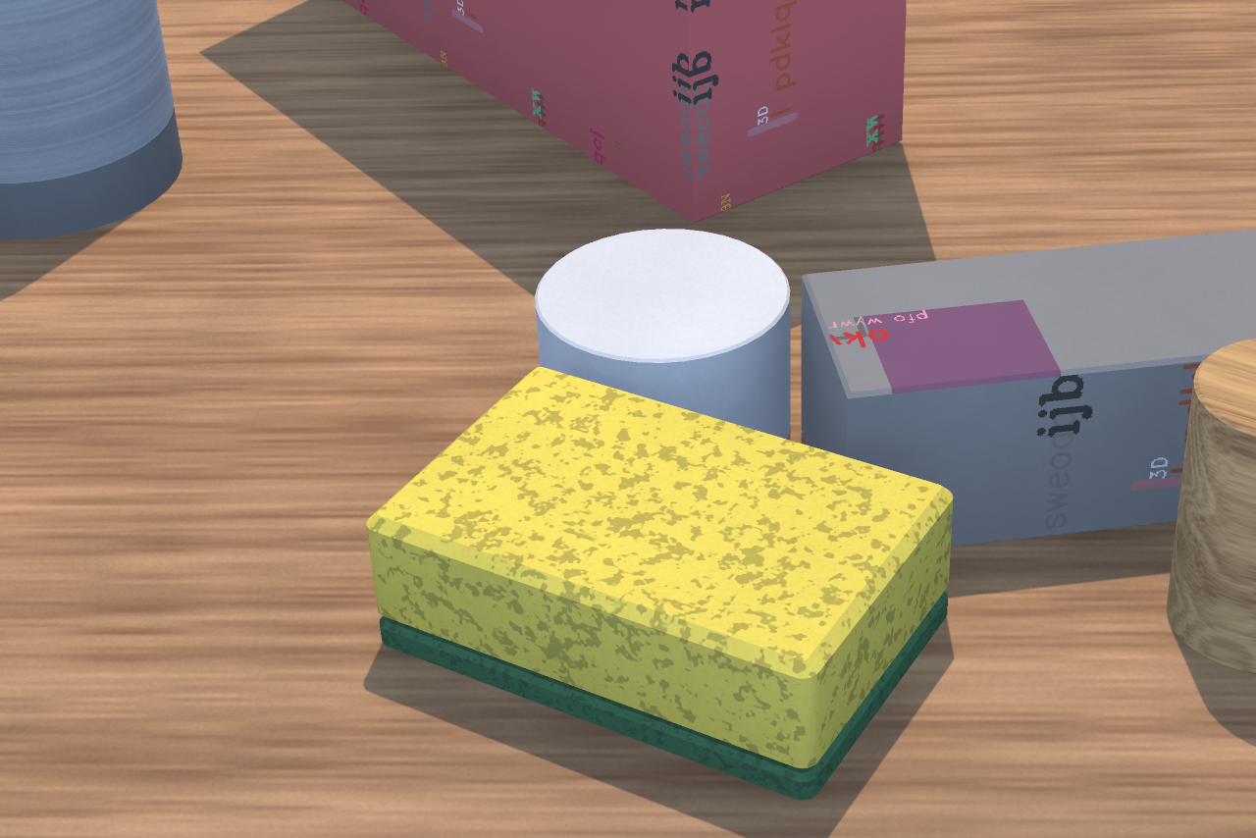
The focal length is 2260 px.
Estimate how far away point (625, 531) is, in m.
0.38
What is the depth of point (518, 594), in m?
0.38
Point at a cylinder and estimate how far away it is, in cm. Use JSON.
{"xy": [673, 323], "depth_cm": 43.0}
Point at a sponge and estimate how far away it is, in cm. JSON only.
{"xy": [666, 576], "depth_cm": 37.1}
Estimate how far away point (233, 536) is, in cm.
43.3
